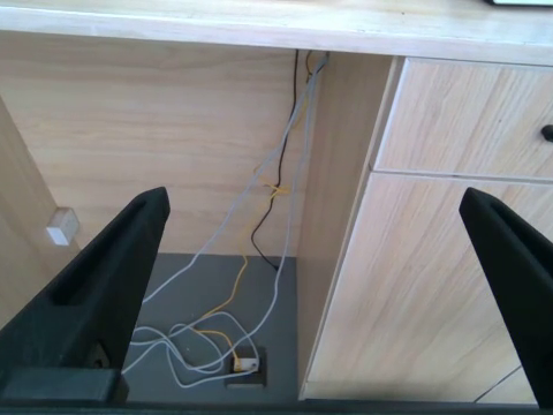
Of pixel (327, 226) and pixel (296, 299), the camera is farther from pixel (296, 299).
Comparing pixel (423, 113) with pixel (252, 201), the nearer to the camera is pixel (423, 113).
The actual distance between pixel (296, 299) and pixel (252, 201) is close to 13.8 inches.
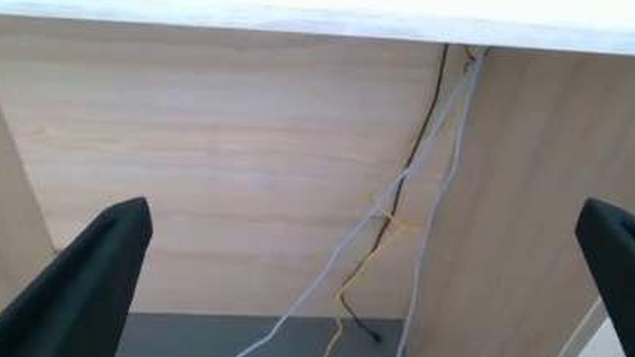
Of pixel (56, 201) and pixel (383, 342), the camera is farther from pixel (383, 342).
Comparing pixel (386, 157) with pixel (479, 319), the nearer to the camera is pixel (479, 319).
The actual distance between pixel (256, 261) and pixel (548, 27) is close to 37.7 inches.
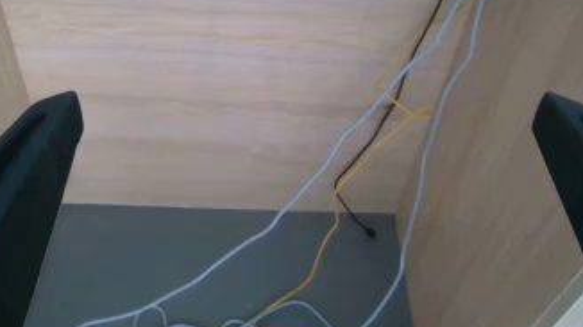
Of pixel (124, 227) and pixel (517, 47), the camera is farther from pixel (124, 227).
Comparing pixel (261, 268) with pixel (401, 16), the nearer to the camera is pixel (401, 16).
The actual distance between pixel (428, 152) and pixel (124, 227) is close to 25.8 inches.
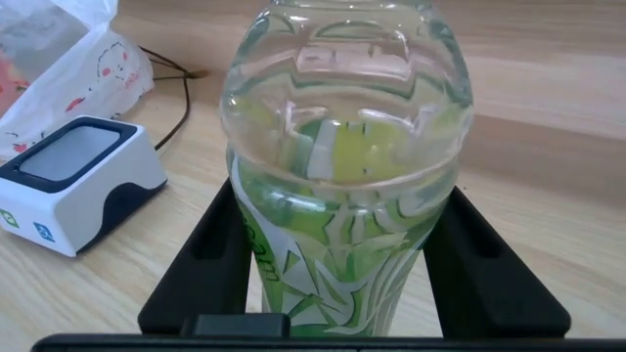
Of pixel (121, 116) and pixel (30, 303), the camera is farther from pixel (121, 116).
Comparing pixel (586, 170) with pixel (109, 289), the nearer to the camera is pixel (109, 289).
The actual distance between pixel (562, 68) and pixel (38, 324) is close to 20.7 inches.
